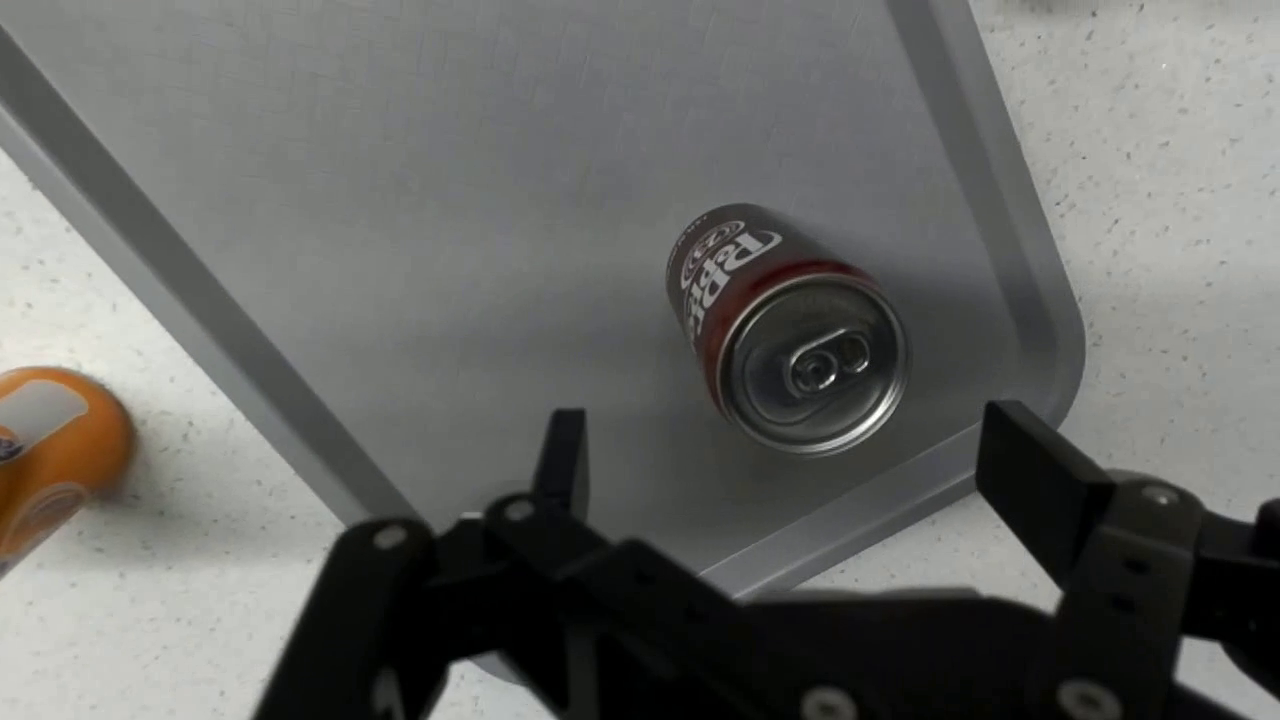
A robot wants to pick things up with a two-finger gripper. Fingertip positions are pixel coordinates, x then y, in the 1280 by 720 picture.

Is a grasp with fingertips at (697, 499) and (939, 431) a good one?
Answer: No

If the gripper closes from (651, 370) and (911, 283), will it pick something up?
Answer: Yes

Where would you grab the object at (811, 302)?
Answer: [[683, 407], [887, 250]]

